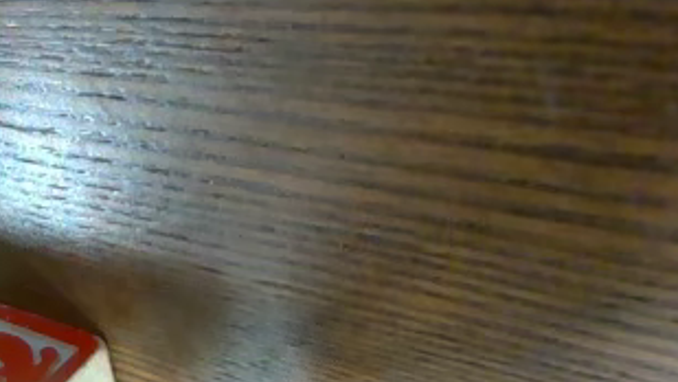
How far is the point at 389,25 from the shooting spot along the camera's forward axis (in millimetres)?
68

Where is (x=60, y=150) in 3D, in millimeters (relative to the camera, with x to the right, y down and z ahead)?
(-38, -6, 93)

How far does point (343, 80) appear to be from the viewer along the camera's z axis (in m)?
0.073

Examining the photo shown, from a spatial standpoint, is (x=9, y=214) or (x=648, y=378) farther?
(x=9, y=214)

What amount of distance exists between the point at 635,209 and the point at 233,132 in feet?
0.132

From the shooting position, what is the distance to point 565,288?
7.5 cm

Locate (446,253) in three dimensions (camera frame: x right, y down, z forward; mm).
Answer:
(11, 7, 78)

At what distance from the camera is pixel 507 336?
0.262ft

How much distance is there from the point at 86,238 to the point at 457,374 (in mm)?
54

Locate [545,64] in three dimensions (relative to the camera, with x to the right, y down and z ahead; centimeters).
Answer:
(1.7, -1.1, 6.5)

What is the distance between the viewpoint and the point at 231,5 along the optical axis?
0.240 ft

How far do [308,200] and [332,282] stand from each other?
11mm

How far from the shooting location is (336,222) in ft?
0.266

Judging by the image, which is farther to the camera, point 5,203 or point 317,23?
point 5,203

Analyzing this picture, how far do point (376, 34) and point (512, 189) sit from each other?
0.020 m

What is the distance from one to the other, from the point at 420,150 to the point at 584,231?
1.7 cm

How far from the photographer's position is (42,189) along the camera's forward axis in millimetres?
98

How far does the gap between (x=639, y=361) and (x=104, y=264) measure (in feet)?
0.223

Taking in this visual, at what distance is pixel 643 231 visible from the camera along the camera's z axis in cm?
6.9

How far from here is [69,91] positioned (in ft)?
0.285

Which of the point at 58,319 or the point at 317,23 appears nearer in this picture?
the point at 317,23
